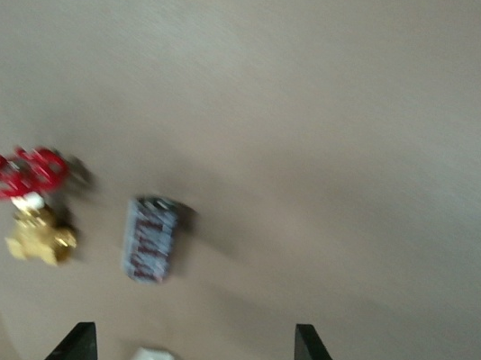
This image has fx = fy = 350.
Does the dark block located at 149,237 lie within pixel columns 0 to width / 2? yes
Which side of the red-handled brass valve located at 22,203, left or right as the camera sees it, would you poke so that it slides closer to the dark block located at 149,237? left
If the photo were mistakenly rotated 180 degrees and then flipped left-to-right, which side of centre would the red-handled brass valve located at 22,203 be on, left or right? left
